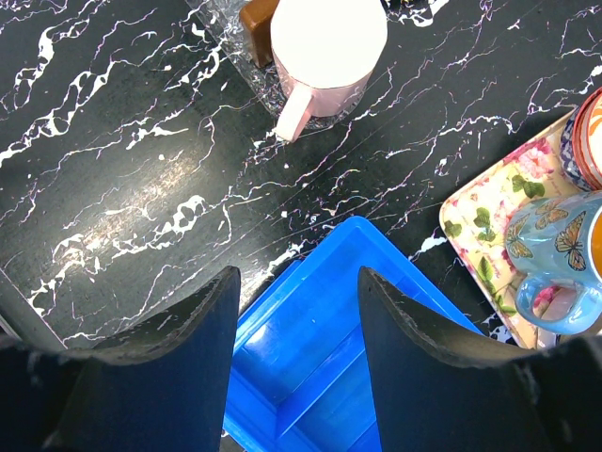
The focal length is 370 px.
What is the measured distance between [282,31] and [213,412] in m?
0.25

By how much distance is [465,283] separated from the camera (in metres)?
0.38

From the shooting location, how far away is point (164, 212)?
1.219 ft

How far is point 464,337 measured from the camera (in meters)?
0.08

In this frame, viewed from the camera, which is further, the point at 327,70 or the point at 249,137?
the point at 249,137

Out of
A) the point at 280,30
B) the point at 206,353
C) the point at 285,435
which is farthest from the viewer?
the point at 285,435

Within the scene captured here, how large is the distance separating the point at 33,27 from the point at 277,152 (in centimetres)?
27.3

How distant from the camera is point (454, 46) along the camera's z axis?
381 millimetres

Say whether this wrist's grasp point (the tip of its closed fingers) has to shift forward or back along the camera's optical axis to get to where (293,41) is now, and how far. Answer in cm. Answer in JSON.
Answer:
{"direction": "forward", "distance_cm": 11.0}

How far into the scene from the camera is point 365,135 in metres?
0.38

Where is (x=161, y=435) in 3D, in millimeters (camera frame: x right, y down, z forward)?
(-27, 39, 69)

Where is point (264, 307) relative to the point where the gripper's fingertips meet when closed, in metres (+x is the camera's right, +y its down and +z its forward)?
(-0.030, 0.042, 0.142)

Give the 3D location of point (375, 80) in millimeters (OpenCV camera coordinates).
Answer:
(73, -154, 379)

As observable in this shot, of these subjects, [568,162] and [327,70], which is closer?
[327,70]

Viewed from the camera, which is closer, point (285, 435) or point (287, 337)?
point (285, 435)

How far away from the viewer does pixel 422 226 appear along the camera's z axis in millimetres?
382

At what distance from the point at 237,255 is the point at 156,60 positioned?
0.700ft

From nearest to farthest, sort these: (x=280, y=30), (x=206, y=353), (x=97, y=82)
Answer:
(x=206, y=353), (x=280, y=30), (x=97, y=82)

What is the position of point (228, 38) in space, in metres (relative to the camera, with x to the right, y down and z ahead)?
(-0.078, -0.194, 0.371)

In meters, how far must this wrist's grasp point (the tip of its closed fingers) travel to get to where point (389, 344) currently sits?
0.06

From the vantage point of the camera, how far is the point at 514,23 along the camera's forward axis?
0.38 meters

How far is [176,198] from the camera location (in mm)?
372

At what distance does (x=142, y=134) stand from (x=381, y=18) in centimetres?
25.0

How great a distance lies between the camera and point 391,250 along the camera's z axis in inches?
11.50

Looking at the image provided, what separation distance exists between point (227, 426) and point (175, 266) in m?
0.16

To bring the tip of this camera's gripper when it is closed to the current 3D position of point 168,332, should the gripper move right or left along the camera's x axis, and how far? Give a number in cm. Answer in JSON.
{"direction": "left", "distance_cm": 2.9}

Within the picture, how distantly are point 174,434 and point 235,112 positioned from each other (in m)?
0.34
